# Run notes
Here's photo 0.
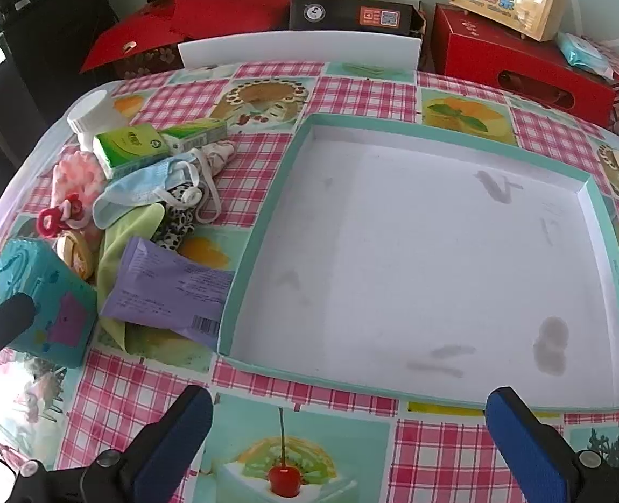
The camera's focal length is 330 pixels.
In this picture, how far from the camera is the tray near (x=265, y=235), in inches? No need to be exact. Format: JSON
{"result_in": 10}
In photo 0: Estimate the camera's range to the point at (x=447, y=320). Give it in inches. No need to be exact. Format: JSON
{"result_in": 8}
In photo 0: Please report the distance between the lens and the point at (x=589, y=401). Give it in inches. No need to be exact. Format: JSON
{"result_in": 6}
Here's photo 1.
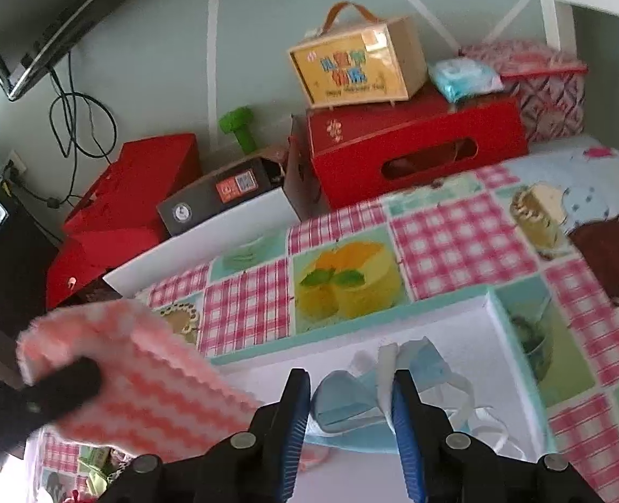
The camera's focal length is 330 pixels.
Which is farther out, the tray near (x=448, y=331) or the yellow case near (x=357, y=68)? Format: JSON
{"result": "yellow case"}
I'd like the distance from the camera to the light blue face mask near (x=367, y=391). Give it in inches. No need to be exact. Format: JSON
{"result_in": 4}
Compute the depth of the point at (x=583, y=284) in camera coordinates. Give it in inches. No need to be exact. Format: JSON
{"result_in": 8}
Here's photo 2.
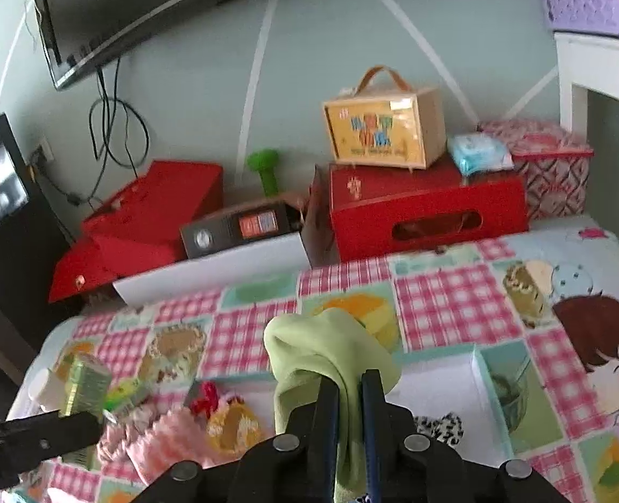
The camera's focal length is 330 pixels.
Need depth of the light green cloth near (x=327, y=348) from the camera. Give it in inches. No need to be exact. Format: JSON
{"result_in": 5}
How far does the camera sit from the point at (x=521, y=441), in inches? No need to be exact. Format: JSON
{"result_in": 8}
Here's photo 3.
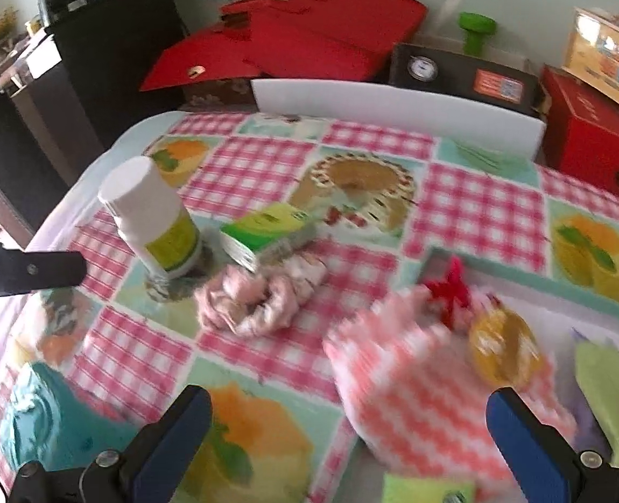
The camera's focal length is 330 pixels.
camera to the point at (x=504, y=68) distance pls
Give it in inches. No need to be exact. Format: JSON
{"result_in": 12}
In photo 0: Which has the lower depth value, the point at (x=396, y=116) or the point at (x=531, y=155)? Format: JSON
{"result": "point at (x=531, y=155)"}
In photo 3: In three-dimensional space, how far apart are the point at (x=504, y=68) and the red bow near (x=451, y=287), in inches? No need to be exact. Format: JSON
{"result_in": 12}
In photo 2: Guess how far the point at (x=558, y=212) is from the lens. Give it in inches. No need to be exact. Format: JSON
{"result_in": 20}
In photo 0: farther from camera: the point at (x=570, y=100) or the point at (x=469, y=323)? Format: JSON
{"result": "point at (x=570, y=100)"}
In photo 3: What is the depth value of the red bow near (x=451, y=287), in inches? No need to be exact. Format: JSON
{"result_in": 8}
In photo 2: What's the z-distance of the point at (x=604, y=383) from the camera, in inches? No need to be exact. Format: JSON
{"result_in": 7}
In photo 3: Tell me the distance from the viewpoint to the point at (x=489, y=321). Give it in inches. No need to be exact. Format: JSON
{"result_in": 7}
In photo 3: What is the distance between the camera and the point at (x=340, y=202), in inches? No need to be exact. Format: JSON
{"result_in": 12}
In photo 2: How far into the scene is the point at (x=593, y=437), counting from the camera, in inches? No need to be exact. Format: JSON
{"result_in": 6}
